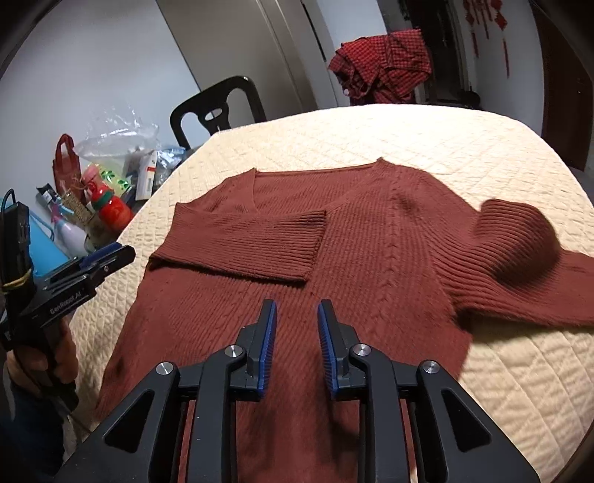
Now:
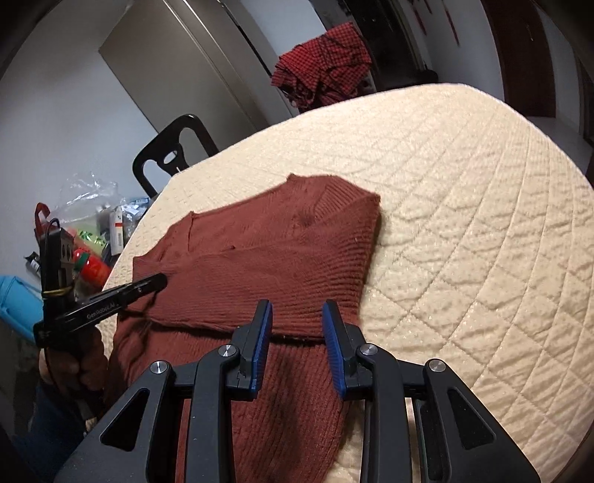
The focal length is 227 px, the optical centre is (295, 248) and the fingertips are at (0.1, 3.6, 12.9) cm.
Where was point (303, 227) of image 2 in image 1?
[404, 210]
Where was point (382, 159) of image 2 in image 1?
[461, 169]
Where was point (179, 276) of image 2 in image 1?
[241, 229]
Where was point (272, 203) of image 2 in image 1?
[362, 179]
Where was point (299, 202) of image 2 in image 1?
[396, 186]
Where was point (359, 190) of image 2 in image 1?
[451, 191]
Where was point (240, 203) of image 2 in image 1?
[319, 171]
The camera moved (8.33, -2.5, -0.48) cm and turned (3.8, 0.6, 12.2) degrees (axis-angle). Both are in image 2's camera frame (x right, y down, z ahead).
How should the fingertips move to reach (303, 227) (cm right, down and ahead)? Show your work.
In image 1: (404, 210)
Lens distortion: too large to triangulate
Estimated depth ≈ 20.1 cm
Right of the camera = (x − centre x) × depth / focal length = (303 − 295) × 20.1 / 227 = 0.7 cm
Down from the camera = (y − centre y) × depth / focal length = (227 − 248) × 20.1 / 227 = -1.9 cm
Offset = (right, down, depth) − fingertips = (0.7, -1.9, 20.1) − (0.1, 3.6, 12.9) = (0.6, -5.5, 7.2) cm
Between the fingers? no
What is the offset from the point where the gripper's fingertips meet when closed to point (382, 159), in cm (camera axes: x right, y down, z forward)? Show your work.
In image 1: (461, 169)
Lens distortion: too large to triangulate
Estimated depth ≈ 22.9 cm
Right of the camera ≈ 9.9 cm
Down from the camera ≈ -10.2 cm
Offset = (right, down, depth) − fingertips = (9.9, -10.2, 22.9) − (0.1, 3.6, 12.9) = (9.8, -13.8, 10.0) cm
Between the fingers? no
